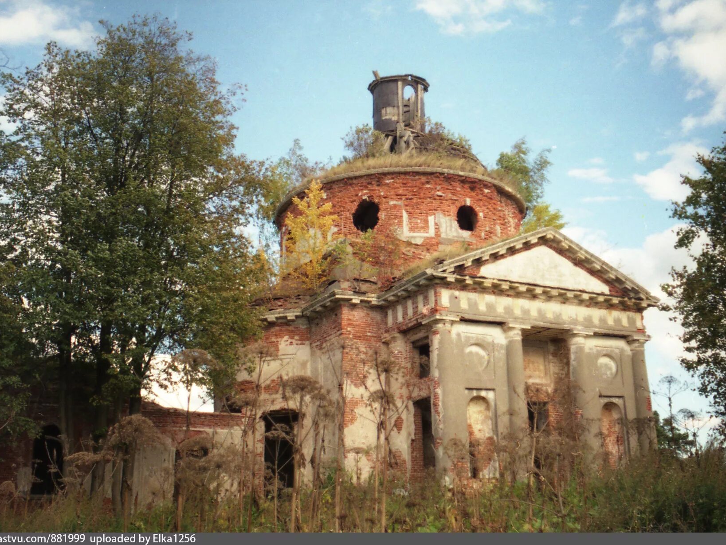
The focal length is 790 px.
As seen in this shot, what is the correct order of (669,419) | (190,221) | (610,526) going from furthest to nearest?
(190,221), (669,419), (610,526)

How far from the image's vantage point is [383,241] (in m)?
22.0

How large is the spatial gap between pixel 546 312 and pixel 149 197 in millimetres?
10265

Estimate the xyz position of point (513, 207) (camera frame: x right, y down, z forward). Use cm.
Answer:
(483, -209, 2521)

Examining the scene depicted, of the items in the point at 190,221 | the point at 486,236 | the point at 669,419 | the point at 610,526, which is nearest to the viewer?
the point at 610,526

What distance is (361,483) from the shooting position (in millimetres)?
16627

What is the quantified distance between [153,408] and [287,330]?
14.2ft

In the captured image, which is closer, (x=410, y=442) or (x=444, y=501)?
(x=444, y=501)

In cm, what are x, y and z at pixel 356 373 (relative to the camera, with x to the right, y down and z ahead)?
(-16, 253, 1980)

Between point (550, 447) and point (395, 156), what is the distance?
1243 cm

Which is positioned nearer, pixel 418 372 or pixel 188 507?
pixel 188 507

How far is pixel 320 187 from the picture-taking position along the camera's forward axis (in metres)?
23.9

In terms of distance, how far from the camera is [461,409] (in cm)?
1855

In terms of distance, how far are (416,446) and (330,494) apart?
314 cm

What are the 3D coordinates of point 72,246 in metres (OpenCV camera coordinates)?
(-6.23, -0.55, 16.94)

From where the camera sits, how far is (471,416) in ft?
62.8

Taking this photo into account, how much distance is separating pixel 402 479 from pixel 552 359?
21.3 feet

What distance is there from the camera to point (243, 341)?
759 inches

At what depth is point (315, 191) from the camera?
23.4 m

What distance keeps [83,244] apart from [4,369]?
3.21 m

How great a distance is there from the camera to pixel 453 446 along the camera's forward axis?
646 inches

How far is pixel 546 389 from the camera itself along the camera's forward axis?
67.4ft

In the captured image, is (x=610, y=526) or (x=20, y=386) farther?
(x=20, y=386)
